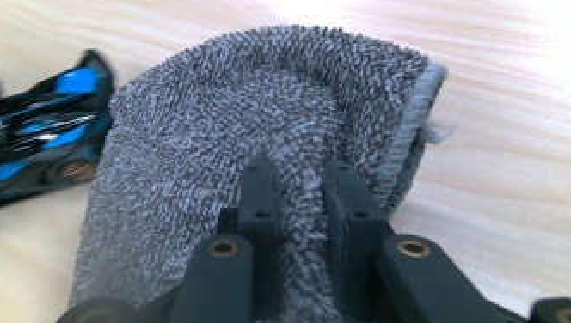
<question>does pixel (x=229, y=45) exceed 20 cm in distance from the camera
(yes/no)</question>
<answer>no</answer>
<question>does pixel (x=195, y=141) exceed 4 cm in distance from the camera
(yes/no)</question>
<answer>yes</answer>
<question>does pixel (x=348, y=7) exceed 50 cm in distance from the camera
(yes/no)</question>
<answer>no</answer>
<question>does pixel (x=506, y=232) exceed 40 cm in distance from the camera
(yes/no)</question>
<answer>no</answer>
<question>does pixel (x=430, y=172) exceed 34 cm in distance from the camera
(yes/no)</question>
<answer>no</answer>
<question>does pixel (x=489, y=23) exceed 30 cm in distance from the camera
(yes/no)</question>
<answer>no</answer>
